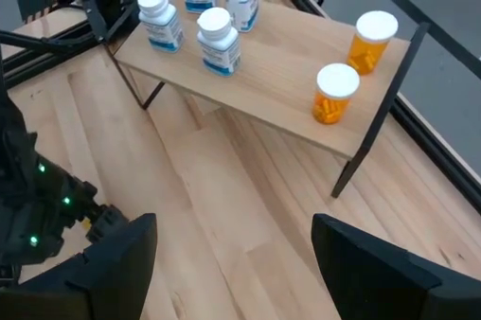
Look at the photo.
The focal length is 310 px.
Checking the white-capped bottle near column 245, row 18 against the white cap near column 338, row 80, the farther from the camera turns out to be the white-capped bottle.
From the image, the width of the white cap near column 338, row 80 is estimated at 4.4 centimetres.
The z-distance from the camera to the white bottle near column 218, row 34 is 37.7 centimetres.
